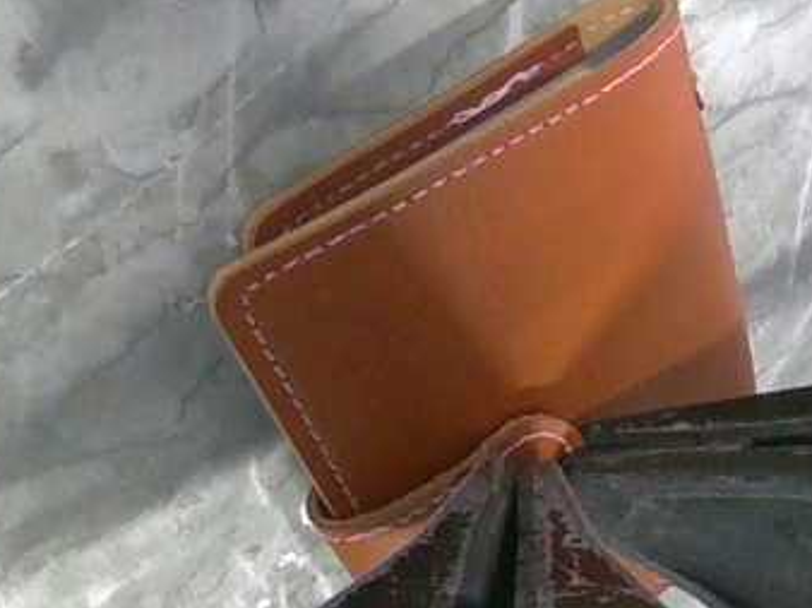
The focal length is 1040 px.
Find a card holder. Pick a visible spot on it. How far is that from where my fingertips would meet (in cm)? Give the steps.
Where the fingertips would meet: pixel (517, 469), depth: about 14.9 cm
Card holder: pixel (505, 260), depth: about 13.8 cm
Ahead = object depth - fingertip depth = 13.8 - 14.9 = -1.1 cm
Right of the fingertips: about -0.1 cm
Down from the fingertips: about -2.9 cm
Distance = sqrt(ahead^2 + right^2 + down^2) = sqrt((-1.1)^2 + (-0.1)^2 + (-2.9)^2) = 3.1 cm
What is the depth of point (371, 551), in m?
0.15
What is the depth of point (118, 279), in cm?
12.7
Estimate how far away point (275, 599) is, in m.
0.16
